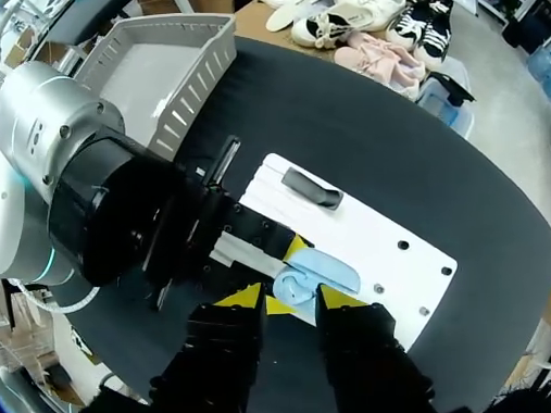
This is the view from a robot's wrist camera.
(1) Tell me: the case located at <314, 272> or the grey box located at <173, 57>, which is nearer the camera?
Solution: the case
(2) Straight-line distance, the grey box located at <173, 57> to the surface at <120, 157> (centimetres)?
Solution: 38.9 centimetres
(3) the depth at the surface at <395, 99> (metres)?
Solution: 0.273 metres
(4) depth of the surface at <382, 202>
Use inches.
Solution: 10.4 inches
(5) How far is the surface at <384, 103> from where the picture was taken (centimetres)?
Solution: 27.4 centimetres
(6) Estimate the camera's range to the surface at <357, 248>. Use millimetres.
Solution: 256 millimetres
